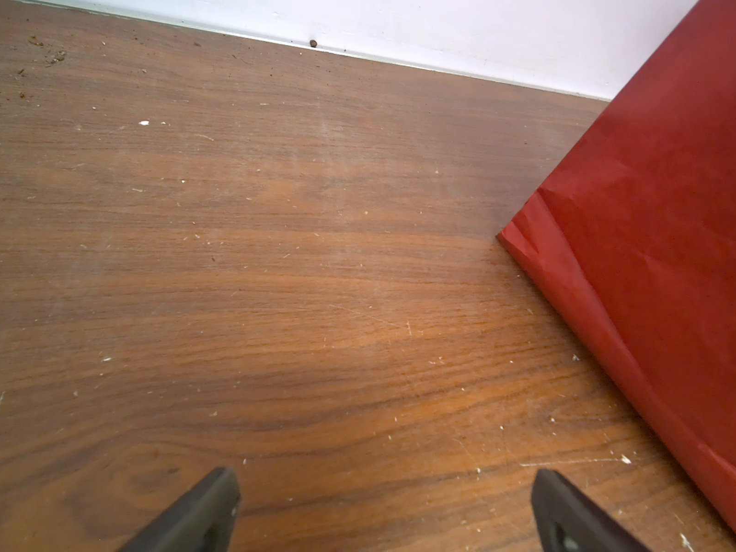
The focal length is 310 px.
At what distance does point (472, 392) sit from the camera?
0.605 feet

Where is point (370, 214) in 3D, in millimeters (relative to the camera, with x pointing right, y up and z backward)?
(3, 44, -239)

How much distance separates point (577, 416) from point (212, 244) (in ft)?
0.83

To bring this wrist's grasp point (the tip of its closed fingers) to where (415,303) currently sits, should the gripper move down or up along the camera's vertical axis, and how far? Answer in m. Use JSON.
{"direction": "up", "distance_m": 0.036}

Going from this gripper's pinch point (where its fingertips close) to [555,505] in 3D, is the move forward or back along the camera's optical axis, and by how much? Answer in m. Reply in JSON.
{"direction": "back", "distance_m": 0.020}

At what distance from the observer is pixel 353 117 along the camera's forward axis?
29.7 cm

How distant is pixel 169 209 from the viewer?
8.12 inches

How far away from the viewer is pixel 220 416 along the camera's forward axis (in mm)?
153

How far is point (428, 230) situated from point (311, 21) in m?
0.28

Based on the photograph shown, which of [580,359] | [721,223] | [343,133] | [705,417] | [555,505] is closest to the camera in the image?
[555,505]

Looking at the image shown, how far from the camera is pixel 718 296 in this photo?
5.44 inches

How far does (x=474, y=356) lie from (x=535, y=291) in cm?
7.9

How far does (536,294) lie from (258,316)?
199 mm

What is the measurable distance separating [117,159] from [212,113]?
78mm

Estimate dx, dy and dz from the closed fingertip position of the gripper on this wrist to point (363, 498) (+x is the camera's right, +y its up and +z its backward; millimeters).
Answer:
(-6, -48, -54)

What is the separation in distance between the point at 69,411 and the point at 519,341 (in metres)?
0.25

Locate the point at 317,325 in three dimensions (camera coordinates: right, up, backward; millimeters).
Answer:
(-30, -28, -186)

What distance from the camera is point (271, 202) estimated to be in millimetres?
226

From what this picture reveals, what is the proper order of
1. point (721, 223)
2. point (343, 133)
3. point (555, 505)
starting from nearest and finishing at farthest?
point (555, 505), point (721, 223), point (343, 133)

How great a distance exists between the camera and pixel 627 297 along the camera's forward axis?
17.5 centimetres

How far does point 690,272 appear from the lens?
0.15 m

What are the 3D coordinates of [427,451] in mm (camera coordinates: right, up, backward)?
(32, -89, -163)

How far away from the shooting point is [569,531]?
2.69 inches

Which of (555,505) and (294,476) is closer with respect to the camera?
(555,505)

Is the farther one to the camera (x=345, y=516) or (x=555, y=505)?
(x=345, y=516)

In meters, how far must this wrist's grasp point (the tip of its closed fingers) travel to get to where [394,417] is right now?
0.08

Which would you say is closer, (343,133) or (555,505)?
(555,505)
